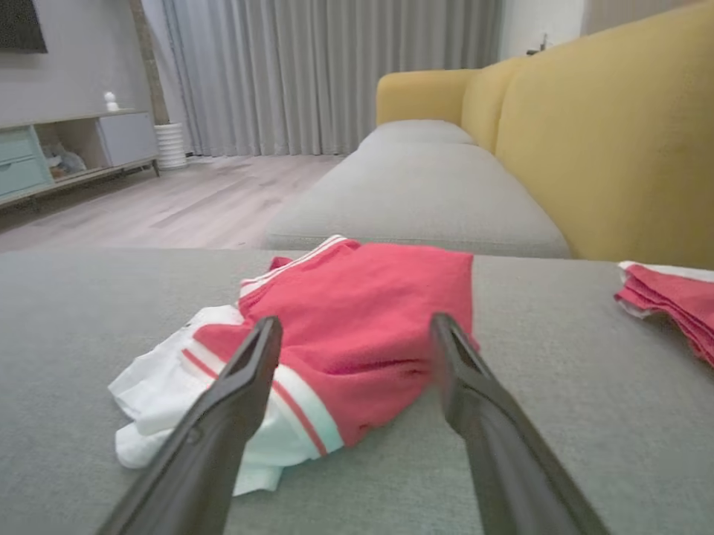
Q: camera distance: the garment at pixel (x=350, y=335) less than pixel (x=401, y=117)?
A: Yes
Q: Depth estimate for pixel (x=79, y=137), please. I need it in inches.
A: 95.8 inches
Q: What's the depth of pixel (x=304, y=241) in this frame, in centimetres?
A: 66.2 centimetres
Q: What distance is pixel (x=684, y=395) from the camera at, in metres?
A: 0.229 metres
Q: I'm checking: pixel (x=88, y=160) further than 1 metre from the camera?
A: Yes
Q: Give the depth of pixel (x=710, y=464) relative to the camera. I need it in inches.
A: 7.2 inches
